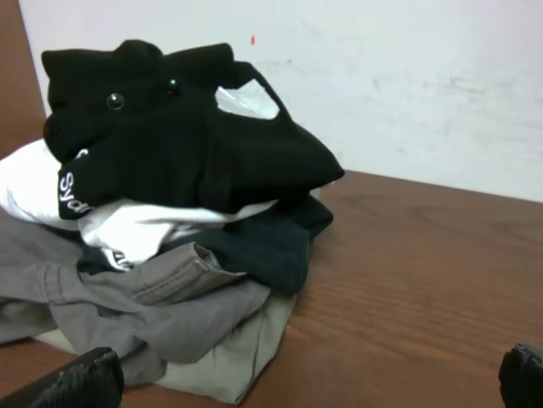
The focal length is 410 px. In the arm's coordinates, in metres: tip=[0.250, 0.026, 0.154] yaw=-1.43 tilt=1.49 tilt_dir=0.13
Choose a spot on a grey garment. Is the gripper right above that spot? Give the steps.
Grey garment: at (3, 280)
Going straight down, the gripper lands: below the image
Error right in the image ≈ -0.178 m
Error up in the image ≈ 0.127 m
Image right, in the arm's axes = (cos(yaw), sin(yaw)) = (cos(-1.43), sin(-1.43)) = (0.140, -0.990)
Image up, in the arm's axes = (-sin(yaw), cos(yaw)) = (0.990, 0.140)
Move = error right × image right + error up × image up = -0.178 × (0.140, -0.990) + 0.127 × (0.990, 0.140) = (0.101, 0.194) m
Target = tip + move = (0.250, 0.026) + (0.101, 0.194) = (0.351, 0.220) m
Length of the move = √(0.101² + 0.194²) = 0.219 m
Lined up (within 0.02 m)? 0.219 ≥ 0.02, so no
